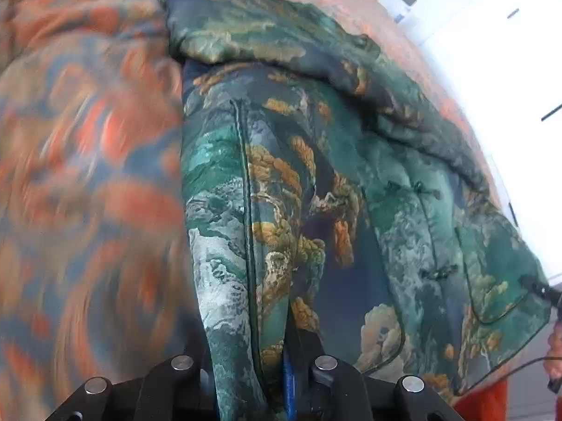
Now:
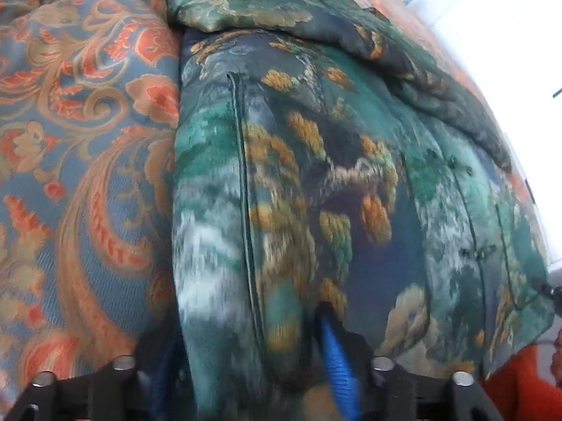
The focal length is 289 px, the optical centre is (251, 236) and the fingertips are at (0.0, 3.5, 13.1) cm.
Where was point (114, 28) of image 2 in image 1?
[85, 103]
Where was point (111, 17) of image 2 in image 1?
[79, 90]
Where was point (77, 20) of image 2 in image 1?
[44, 92]
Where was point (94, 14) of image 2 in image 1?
[60, 86]
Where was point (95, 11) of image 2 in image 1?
[61, 82]
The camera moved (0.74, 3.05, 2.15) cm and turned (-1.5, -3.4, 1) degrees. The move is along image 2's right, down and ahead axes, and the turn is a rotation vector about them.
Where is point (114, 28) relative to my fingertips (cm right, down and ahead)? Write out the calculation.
Same point in image 1: (85, 103)
Lens distortion: too large to triangulate
Estimated depth ≈ 14.5 cm
Right of the camera ≈ -9.5 cm
Down from the camera ≈ -14.5 cm
Offset = (right, down, depth) − fingertips = (-9.5, -14.5, 14.5) − (0.0, 3.5, 13.1) = (-9.5, -18.0, 1.4) cm
Between the fingers? no
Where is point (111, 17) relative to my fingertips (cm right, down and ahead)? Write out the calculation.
Same point in image 1: (79, 90)
Lens distortion: too large to triangulate
Estimated depth ≈ 14.7 cm
Right of the camera ≈ -10.3 cm
Down from the camera ≈ -16.1 cm
Offset = (right, down, depth) − fingertips = (-10.3, -16.1, 14.7) − (0.0, 3.5, 13.1) = (-10.3, -19.6, 1.6) cm
Between the fingers? no
